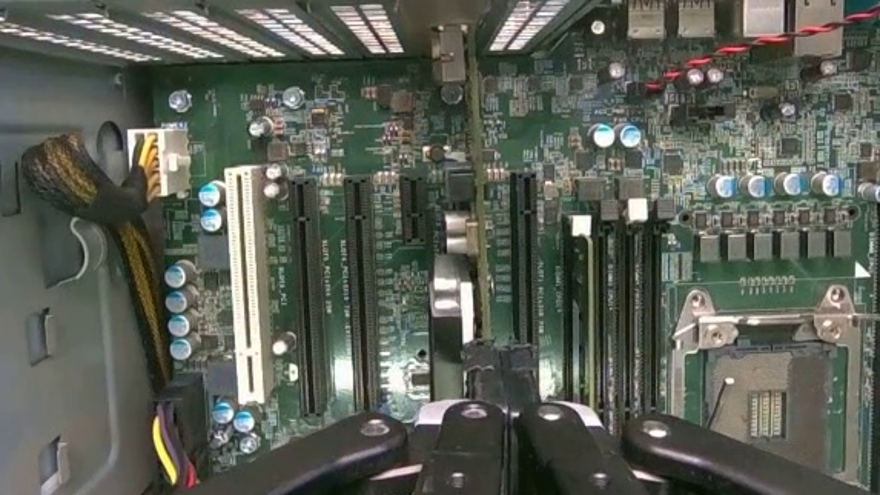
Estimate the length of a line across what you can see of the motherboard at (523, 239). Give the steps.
True span ~ 27.3 cm
Edge pixels: (166, 232), (877, 247)
Apparent span = sqrt((877 - 166)**2 + (247 - 232)**2) = 711 px
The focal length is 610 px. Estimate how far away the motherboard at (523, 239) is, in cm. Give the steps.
Depth = focal length * true span / apparent span = 610 * 27.3 / 711 = 23.4 cm
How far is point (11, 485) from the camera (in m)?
0.156
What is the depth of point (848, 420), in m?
0.238
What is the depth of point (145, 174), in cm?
18.6
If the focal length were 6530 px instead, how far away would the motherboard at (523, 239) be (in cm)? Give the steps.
Depth = focal length * true span / apparent span = 6530 * 27.3 / 711 = 250.7 cm
